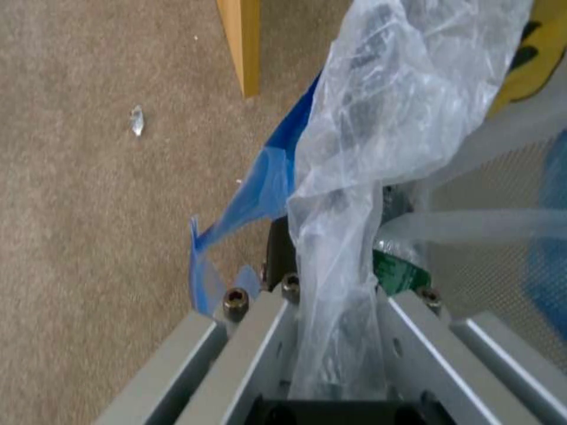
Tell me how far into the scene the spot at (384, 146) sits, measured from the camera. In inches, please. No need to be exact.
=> 4 inches
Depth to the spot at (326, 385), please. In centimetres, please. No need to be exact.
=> 9 centimetres
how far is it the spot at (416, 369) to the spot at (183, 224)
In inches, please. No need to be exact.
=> 15 inches
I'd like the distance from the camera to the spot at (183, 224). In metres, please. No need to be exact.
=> 0.42 metres
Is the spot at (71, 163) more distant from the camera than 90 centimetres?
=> no
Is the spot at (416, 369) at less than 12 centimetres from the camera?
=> yes
